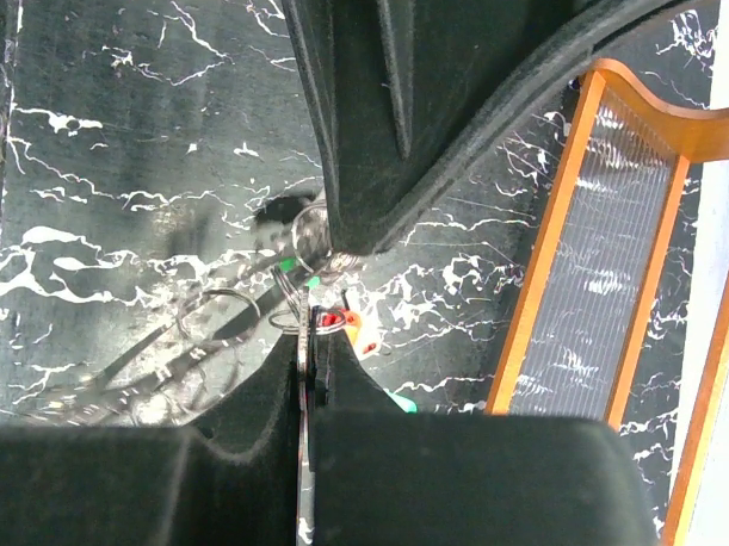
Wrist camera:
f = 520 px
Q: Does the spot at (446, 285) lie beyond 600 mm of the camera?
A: No.
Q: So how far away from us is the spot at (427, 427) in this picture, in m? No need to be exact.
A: 0.03 m or so.
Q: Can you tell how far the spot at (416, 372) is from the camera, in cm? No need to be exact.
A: It's roughly 42 cm from the lens.
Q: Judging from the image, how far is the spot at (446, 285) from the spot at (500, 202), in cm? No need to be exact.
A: They're about 9 cm apart.
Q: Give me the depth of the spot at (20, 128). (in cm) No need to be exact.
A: About 27 cm from the camera.
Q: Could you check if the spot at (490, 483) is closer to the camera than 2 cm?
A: No.
